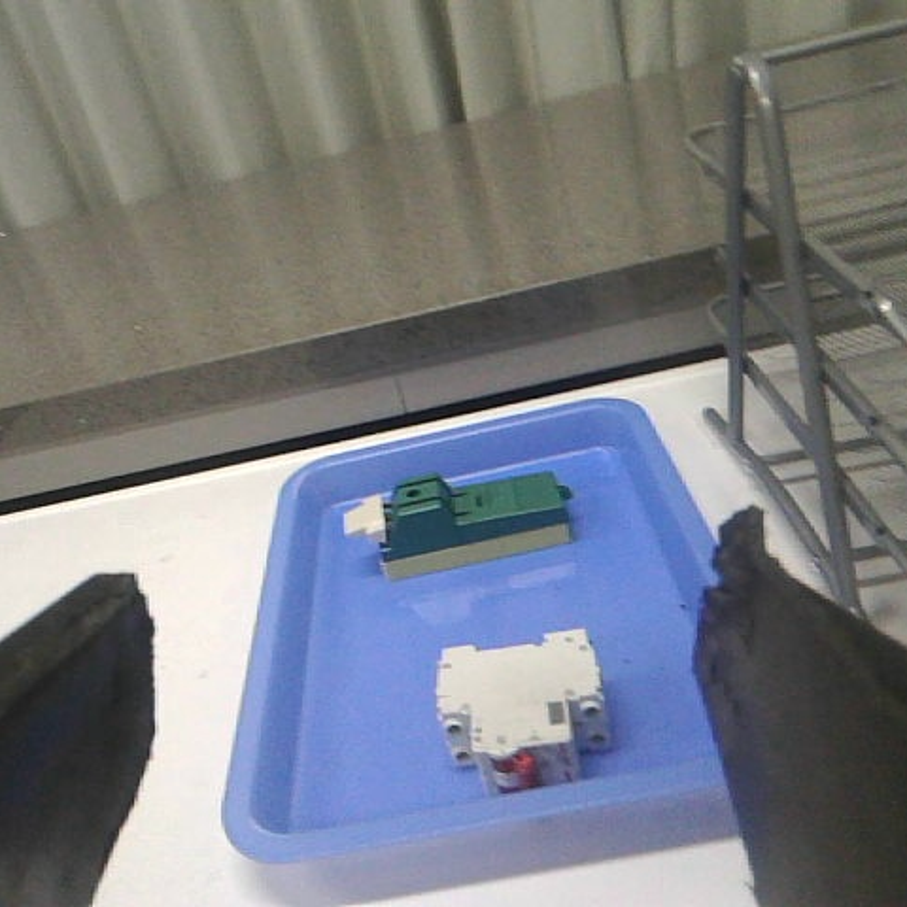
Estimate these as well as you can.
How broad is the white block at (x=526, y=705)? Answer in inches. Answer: 2.9 inches
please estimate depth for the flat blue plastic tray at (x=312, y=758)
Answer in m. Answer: 0.470 meters
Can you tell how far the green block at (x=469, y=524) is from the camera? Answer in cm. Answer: 56.5 centimeters
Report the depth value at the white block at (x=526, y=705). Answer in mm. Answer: 420 millimeters
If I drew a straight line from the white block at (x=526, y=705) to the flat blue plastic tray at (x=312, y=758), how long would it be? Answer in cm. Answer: 12.2 centimeters
